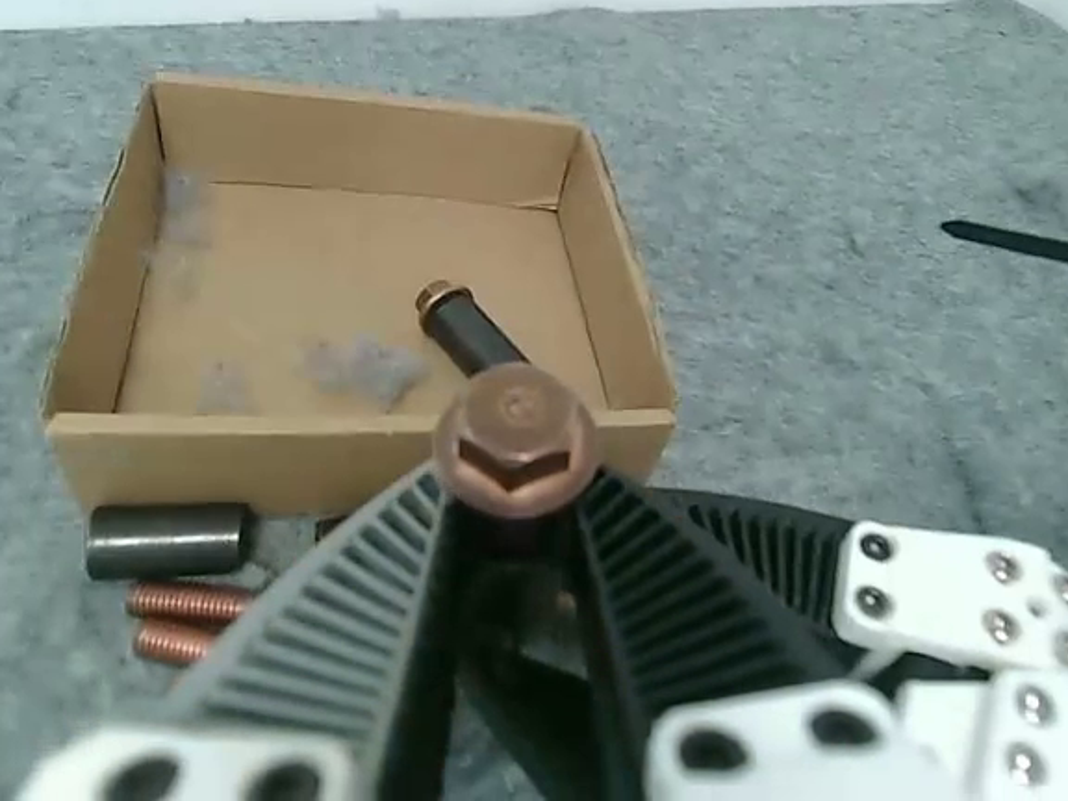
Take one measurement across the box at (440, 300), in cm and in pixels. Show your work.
True size ~ 17.0 cm
Opposite edges: (76, 289), (651, 307)
Size in pixels = sqrt((651 - 76)**2 + (307 - 289)**2) = 575 px
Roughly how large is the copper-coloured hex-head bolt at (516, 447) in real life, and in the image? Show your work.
True size ~ 2.0 cm
Opposite edges: (471, 505), (564, 387)
Size in pixels = sqrt((564 - 471)**2 + (505 - 387)**2) = 150 px
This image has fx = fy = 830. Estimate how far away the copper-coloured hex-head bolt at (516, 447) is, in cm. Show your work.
Distance from the camera = focal length * true size / size in pixels = 830 * 2.0 / 150 = 11.1 cm
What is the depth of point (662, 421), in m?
0.241
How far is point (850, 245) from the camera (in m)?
0.425
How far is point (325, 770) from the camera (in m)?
0.069
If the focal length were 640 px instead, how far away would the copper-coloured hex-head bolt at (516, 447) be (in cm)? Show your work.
Distance from the camera = focal length * true size / size in pixels = 640 * 2.0 / 150 = 8.5 cm
